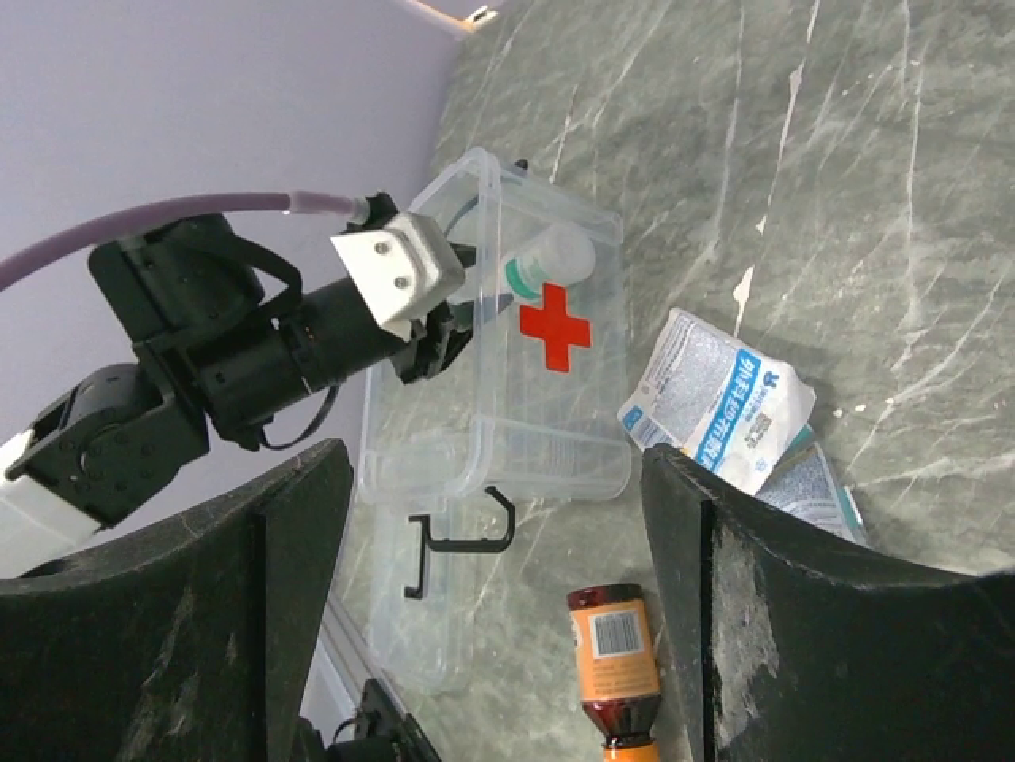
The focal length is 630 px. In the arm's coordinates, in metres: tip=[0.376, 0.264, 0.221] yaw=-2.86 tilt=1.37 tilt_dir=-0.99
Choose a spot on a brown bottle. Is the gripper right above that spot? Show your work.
Brown bottle: at (619, 675)
Spot straight below the gripper: (918, 510)
Gap right in the picture: about -0.149 m
Gap up in the picture: about -0.075 m
Picture right, in the arm's axes = (cos(yaw), sin(yaw)) = (cos(-2.86), sin(-2.86)) = (-0.961, -0.278)
Picture up, in the arm's axes = (-sin(yaw), cos(yaw)) = (0.278, -0.961)
Move = gap right * picture right + gap up * picture up = -0.149 * (-0.961, -0.278) + (-0.075) * (0.278, -0.961) = (0.122, 0.113) m
Target = tip + move = (0.376, 0.264) + (0.122, 0.113) = (0.498, 0.377) m
Distance to move = sqrt(0.122^2 + 0.113^2) = 0.166 m
Lined up (within 0.02 m)? 0.166 >= 0.02, so no
